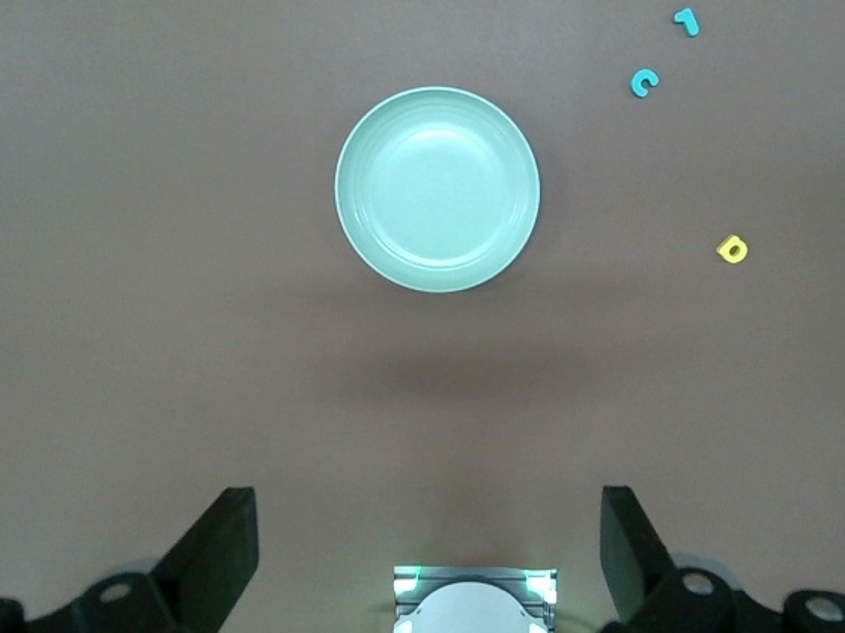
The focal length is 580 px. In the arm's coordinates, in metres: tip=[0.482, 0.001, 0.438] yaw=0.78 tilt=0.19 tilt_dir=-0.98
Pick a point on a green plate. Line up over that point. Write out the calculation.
Green plate: at (438, 181)
Going straight down, the gripper lands at: (472, 224)
Error right in the picture ≈ -0.033 m
Error up in the picture ≈ 0.044 m
Picture right, in the arm's axes = (cos(yaw), sin(yaw)) = (cos(0.78), sin(0.78)) = (0.711, 0.703)
Picture up, in the arm's axes = (-sin(yaw), cos(yaw)) = (-0.703, 0.711)
Move = error right × picture right + error up × picture up = -0.033 × (0.711, 0.703) + 0.044 × (-0.703, 0.711) = (-0.054, 0.008) m
Target = tip + move = (0.482, 0.001) + (-0.054, 0.008) = (0.428, 0.009) m
Length of the move = √((-0.054)² + 0.008²) = 0.055 m
Lined up before moving (within 0.02 m)? 0.055 ≥ 0.02, so no
